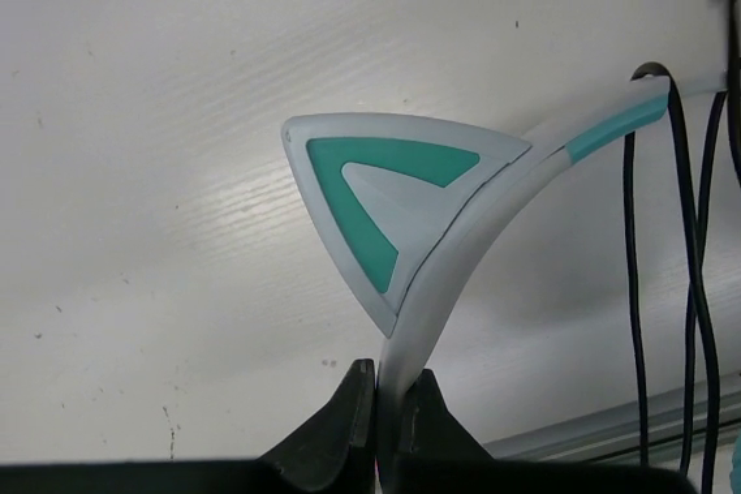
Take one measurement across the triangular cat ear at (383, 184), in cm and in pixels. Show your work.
Actual size ≈ 4.1 cm
Edge pixels: (294, 117), (445, 230)
Apparent size = √((445 - 294)² + (230 - 117)²) = 189 px
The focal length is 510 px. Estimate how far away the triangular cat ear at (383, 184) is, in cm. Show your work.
Distance = focal length · actual size / apparent size = 510 · 4.1 / 189 = 11.1 cm
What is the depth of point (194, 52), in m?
0.27
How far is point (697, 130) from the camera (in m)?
0.26
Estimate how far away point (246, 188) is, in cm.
28.6
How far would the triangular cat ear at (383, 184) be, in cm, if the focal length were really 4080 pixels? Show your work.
Distance = focal length · actual size / apparent size = 4080 · 4.1 / 189 = 88.5 cm
